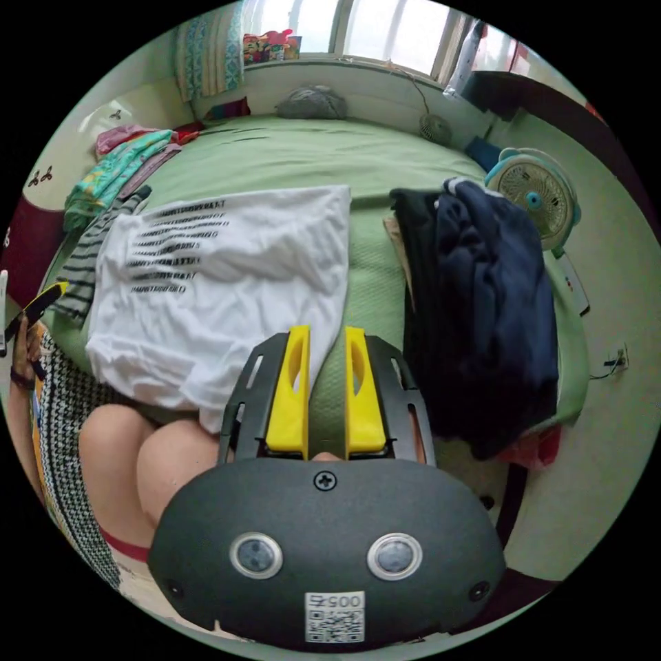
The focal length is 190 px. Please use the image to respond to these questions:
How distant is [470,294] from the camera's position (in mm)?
126

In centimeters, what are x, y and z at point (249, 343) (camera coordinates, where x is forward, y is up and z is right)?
(22.2, -1.2, -9.6)

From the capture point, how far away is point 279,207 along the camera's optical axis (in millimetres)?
288

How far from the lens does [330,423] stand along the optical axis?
0.218m

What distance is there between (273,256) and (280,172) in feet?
0.986

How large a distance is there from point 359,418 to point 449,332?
132 mm

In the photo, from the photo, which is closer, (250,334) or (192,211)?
(250,334)

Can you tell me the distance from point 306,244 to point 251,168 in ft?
1.222

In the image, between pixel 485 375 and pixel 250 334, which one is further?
pixel 250 334

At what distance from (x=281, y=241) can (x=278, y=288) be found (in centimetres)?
7.7

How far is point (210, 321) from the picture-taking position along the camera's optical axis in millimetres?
229

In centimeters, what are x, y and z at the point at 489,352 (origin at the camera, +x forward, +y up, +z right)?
(9.9, -1.2, 10.3)

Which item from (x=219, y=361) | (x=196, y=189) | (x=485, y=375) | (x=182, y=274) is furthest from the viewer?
(x=196, y=189)

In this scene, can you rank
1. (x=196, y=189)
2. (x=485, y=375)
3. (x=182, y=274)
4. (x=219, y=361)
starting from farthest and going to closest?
(x=196, y=189)
(x=182, y=274)
(x=219, y=361)
(x=485, y=375)

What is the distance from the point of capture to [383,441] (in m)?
0.060

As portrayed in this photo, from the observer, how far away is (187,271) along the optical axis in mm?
255

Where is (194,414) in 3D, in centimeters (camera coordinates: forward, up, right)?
(21.0, -10.9, -18.3)

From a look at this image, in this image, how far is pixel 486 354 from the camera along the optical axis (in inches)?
3.93

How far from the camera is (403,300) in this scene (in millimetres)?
262

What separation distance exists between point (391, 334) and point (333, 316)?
78 millimetres

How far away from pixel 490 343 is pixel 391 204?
0.352 meters

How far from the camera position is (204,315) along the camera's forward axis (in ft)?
0.759

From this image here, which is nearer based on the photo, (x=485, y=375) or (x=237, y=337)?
(x=485, y=375)
